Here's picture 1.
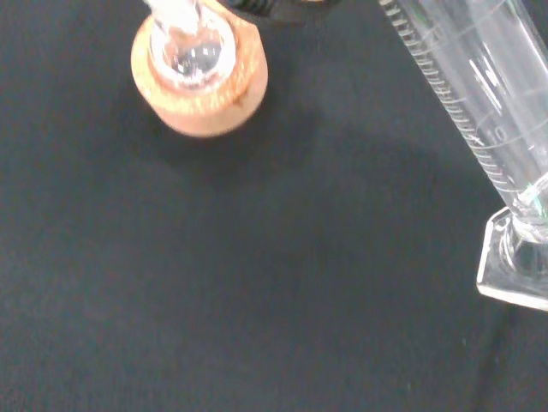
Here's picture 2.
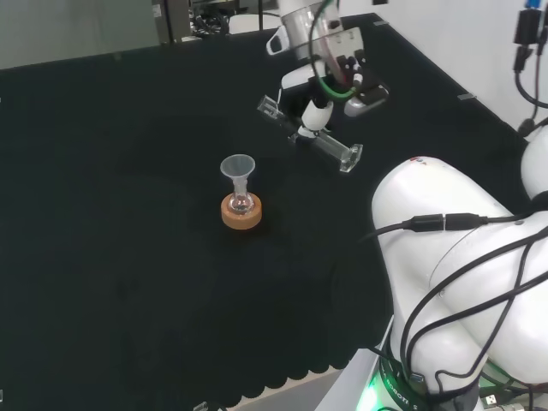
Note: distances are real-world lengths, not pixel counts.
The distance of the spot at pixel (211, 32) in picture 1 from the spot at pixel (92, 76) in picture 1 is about 103 mm.
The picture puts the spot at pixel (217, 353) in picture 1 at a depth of 296 mm.
